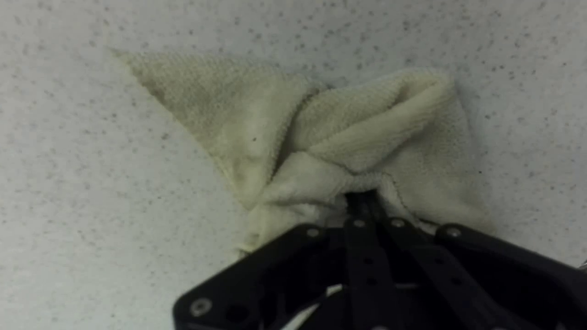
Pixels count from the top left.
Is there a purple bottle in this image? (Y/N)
N.
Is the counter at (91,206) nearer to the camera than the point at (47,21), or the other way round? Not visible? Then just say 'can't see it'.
point at (47,21)
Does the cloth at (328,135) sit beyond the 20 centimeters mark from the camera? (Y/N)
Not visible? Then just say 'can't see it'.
N.
